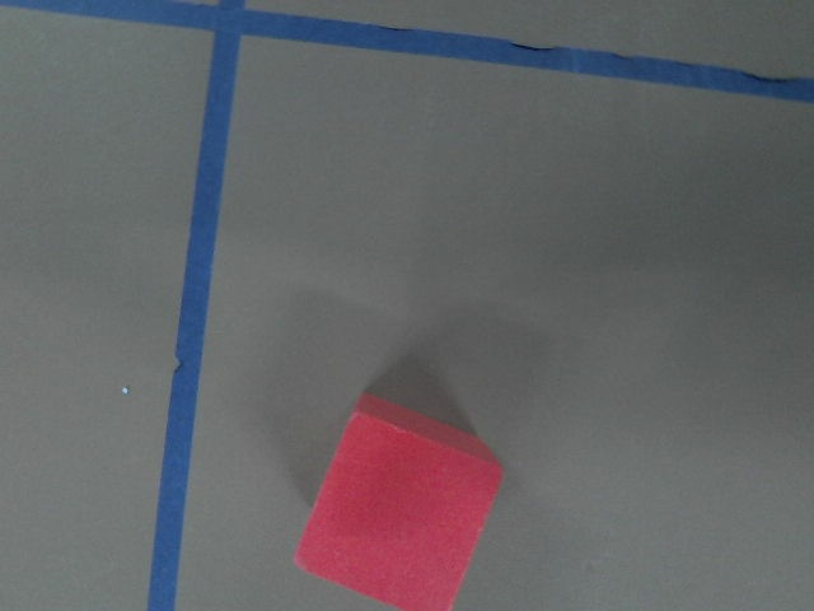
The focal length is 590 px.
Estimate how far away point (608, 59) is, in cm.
23.5
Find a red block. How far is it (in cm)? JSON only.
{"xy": [411, 484], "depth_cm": 18.1}
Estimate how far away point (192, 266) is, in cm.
22.6
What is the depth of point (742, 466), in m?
0.23
